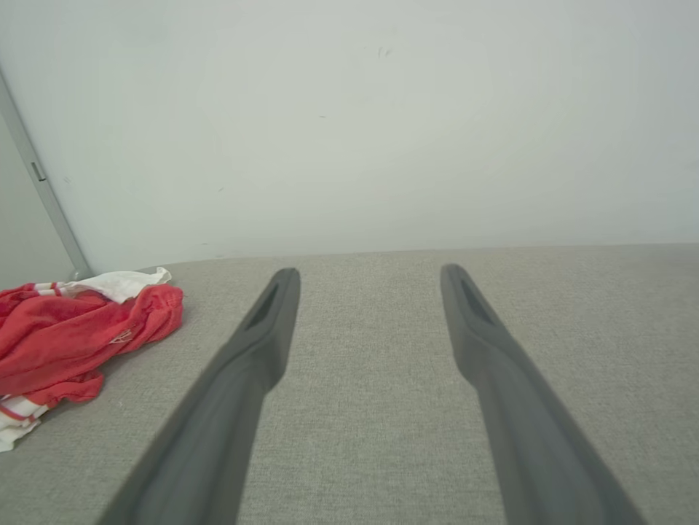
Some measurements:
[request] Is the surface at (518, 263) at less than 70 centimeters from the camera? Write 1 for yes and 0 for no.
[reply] 1
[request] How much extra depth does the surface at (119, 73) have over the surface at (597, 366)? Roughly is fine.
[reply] 36 centimeters.
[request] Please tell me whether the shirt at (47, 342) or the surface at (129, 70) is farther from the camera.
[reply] The surface at (129, 70).
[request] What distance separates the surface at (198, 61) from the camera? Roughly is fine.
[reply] 59 centimeters.
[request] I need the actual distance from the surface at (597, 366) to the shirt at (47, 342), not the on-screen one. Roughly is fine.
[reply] 42 centimeters.
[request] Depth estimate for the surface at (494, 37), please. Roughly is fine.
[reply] 51 centimeters.
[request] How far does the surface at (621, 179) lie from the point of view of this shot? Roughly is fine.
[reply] 57 centimeters.
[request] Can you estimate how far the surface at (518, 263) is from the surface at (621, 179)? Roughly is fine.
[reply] 35 centimeters.
